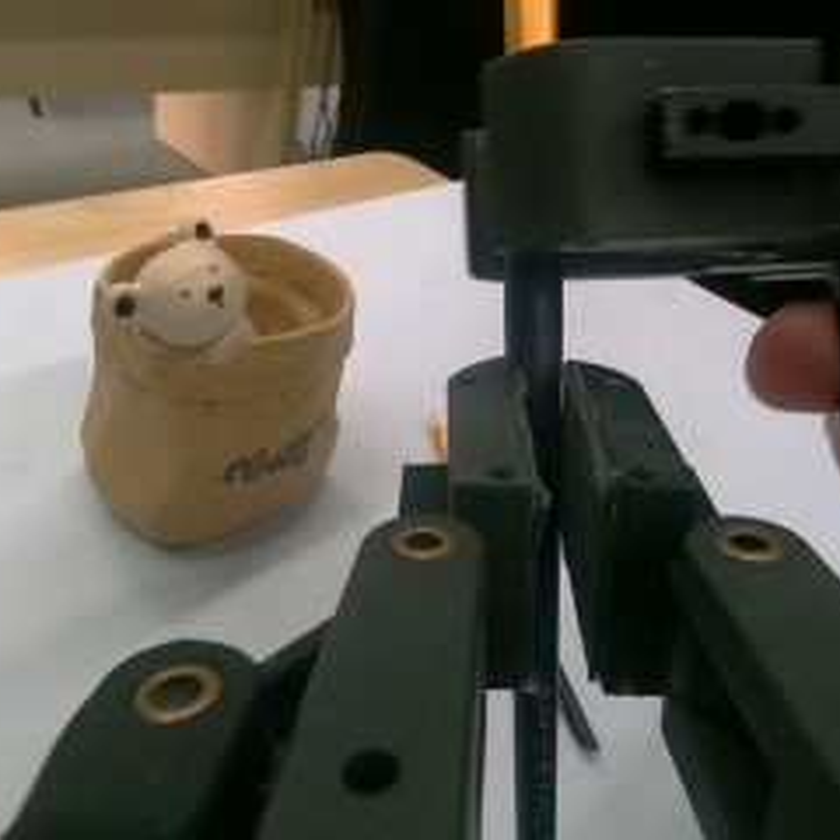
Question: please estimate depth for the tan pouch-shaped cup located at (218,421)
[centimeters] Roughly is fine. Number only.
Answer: 22

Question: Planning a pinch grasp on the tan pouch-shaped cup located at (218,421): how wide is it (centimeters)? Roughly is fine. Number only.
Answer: 7

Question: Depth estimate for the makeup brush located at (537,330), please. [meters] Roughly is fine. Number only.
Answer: 0.09

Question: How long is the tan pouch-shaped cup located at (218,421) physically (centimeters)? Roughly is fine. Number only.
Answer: 10

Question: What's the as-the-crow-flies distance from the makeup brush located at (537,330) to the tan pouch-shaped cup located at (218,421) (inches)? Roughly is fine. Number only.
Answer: 6

